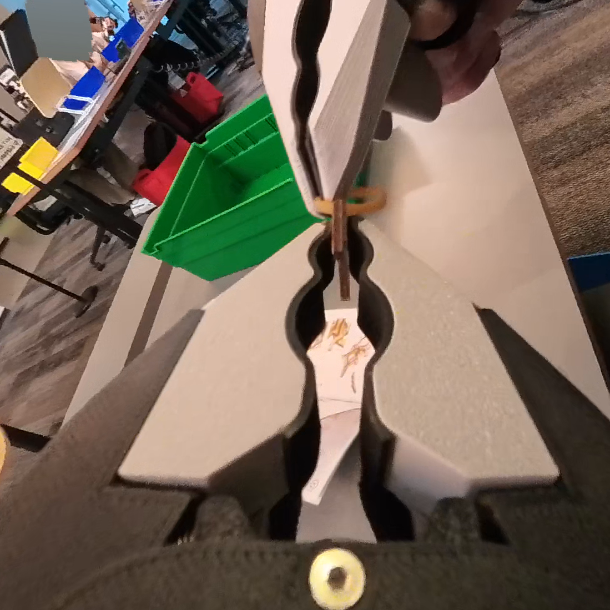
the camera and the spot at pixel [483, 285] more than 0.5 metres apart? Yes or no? No.
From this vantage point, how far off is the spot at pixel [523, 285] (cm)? 31.4 centimetres.
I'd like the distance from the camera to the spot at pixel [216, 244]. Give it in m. 0.544 metres.
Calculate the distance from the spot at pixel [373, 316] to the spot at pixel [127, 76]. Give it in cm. 327.8 centimetres.
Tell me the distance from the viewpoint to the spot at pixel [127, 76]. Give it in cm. 281.4 centimetres.
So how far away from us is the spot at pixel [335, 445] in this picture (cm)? 33.6 centimetres.
